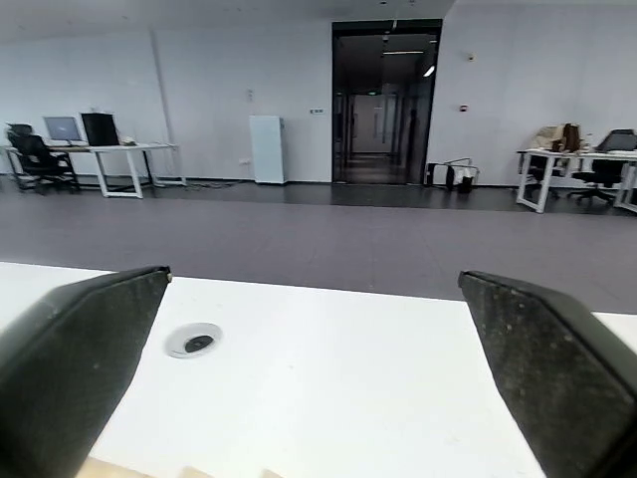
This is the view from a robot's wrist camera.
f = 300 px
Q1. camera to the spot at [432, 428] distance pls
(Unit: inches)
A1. 8.8 in

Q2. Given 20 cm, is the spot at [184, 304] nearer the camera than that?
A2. Nope

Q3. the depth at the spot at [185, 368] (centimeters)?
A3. 27.5 cm

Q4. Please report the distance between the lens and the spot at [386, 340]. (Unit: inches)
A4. 12.2 in

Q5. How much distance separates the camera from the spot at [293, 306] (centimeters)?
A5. 36.9 cm

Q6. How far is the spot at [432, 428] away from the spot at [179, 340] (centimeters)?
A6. 24.6 cm

